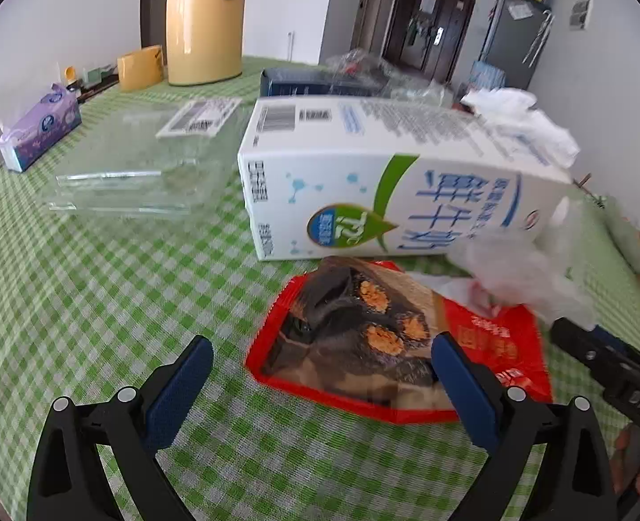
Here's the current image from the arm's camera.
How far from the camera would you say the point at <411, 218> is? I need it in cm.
13.5 cm.

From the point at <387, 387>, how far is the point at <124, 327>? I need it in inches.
Close to 5.3 in.

